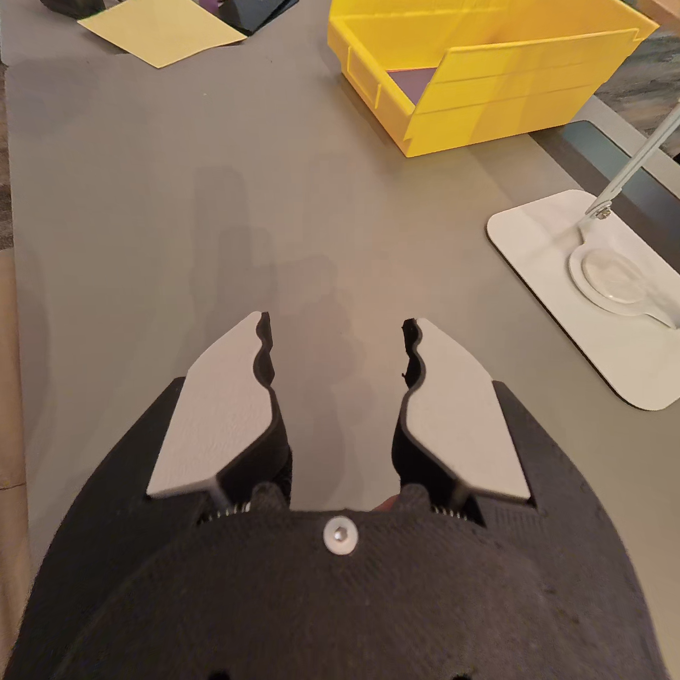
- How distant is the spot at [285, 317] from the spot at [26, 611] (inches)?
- 7.9 in
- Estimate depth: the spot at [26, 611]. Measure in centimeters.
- 4.4 cm
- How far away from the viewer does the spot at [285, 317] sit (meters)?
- 0.236 m
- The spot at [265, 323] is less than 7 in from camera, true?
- yes
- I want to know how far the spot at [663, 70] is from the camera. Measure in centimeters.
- 215.1 cm
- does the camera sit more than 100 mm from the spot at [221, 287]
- yes
